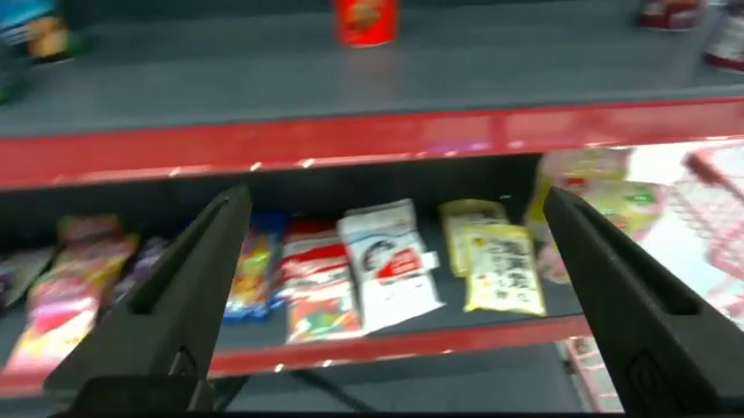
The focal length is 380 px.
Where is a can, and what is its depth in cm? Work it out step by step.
Pixel: (373, 28)
Opposite edges: (336, 23), (396, 23)
Size in the image = 396 - 336 = 60 px
Real size ~ 7.1 cm
Depth = focal length * real size / size in the image = 380 * 7.1 / 60 = 45.0 cm
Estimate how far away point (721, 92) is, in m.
0.35
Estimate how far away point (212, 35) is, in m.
0.49
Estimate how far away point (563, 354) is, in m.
1.00
